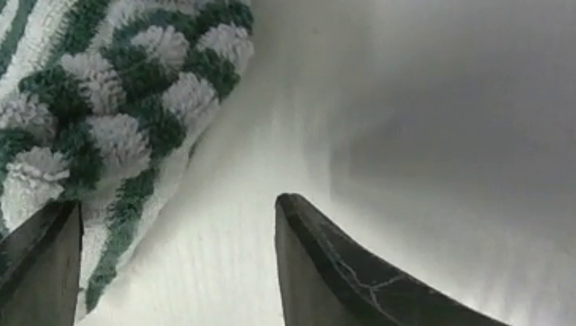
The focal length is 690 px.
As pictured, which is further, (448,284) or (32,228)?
(448,284)

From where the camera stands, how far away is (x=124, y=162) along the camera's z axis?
0.445ft

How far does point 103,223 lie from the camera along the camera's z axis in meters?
0.151

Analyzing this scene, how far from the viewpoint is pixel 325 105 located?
149mm

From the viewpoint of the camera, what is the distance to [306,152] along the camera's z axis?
0.520ft

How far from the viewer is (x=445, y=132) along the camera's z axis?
5.24 inches

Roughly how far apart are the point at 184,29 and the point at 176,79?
1.1 centimetres

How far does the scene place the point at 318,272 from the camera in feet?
0.333

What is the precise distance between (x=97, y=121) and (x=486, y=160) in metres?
0.074

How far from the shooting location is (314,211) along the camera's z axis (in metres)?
0.132

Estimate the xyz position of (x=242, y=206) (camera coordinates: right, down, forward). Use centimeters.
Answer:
(-1.2, 1.1, 18.2)

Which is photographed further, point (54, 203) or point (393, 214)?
point (393, 214)

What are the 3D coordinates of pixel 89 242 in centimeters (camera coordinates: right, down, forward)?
(-4.6, 1.8, 15.4)

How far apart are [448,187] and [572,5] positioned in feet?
0.140

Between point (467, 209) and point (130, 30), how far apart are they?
0.077m

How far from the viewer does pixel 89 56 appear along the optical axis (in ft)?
0.456

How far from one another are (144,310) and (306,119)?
12.6 cm

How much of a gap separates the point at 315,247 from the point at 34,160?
0.188 feet

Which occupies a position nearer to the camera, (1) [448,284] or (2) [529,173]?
(2) [529,173]

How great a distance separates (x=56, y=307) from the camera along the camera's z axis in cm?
11.3

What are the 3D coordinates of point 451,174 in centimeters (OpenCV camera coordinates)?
(3.0, 0.2, 13.6)
